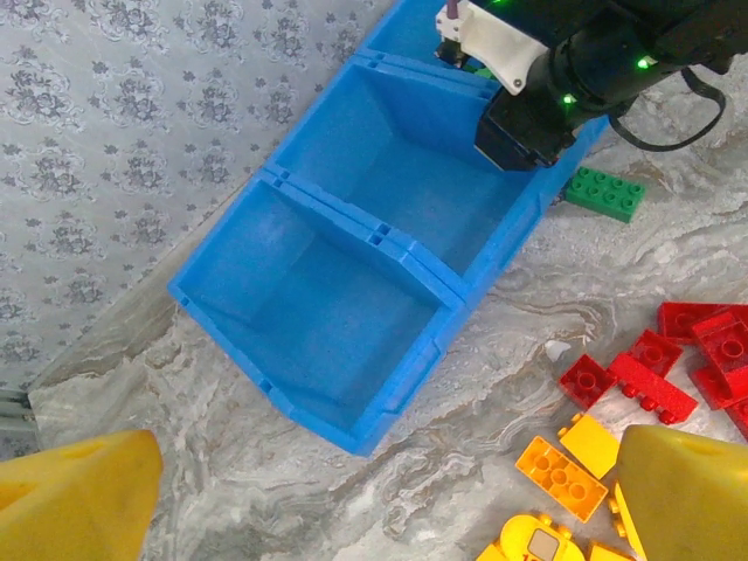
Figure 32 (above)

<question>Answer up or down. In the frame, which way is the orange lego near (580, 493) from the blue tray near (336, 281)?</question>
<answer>down</answer>
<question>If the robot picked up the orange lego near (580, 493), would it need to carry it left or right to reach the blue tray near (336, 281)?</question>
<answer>left</answer>
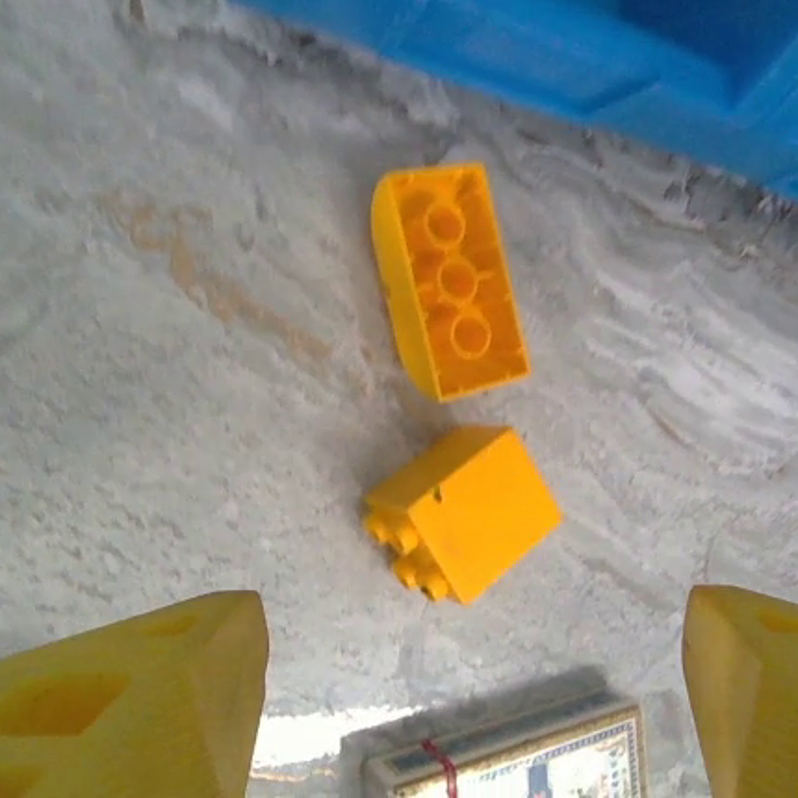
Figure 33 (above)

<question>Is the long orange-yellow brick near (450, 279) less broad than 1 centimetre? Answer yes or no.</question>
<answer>No.</answer>
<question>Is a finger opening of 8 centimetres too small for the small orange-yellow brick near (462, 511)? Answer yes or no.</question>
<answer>No.</answer>
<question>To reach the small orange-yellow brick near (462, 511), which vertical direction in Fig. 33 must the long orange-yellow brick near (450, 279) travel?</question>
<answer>down</answer>
